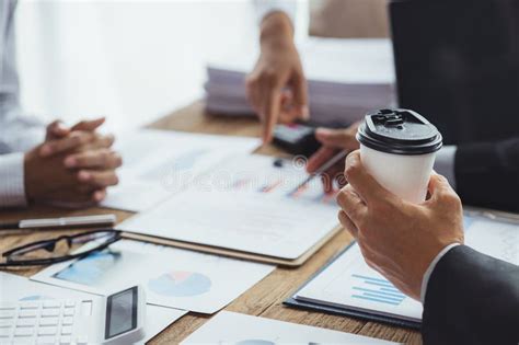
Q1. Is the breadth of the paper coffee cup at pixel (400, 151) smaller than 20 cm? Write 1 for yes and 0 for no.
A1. 1

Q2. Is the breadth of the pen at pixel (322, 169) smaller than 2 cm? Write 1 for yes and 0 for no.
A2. 1

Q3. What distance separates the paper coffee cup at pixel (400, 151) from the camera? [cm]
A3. It's 124.3 cm away.

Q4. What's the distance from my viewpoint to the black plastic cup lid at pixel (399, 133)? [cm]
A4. It's 126.2 cm away.

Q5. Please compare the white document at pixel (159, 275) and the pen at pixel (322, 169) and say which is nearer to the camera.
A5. The white document, by the look of it.

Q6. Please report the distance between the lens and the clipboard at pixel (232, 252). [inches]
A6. Roughly 59.1 in from the viewpoint.

